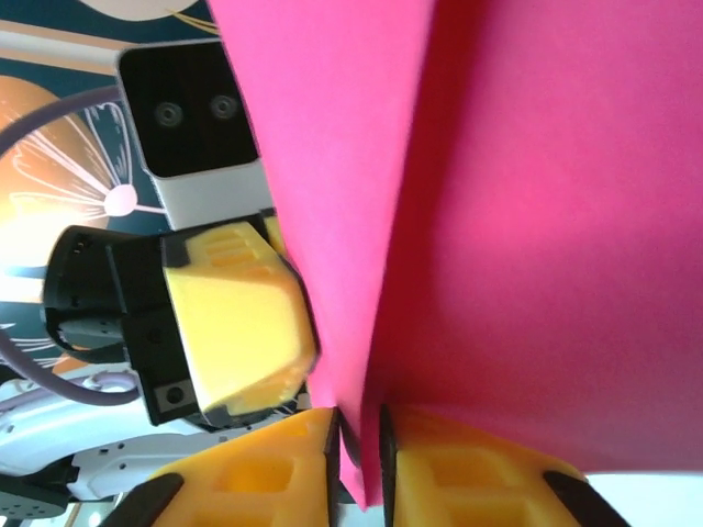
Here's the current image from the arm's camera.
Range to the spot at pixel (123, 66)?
Roughly 13.7 centimeters.
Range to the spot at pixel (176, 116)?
Roughly 14.6 centimeters.
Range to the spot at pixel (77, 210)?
Roughly 59.3 centimeters.
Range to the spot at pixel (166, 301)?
Roughly 15.0 centimeters.
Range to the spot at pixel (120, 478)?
Roughly 37.6 centimeters.
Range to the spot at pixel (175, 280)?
Roughly 9.6 centimeters.
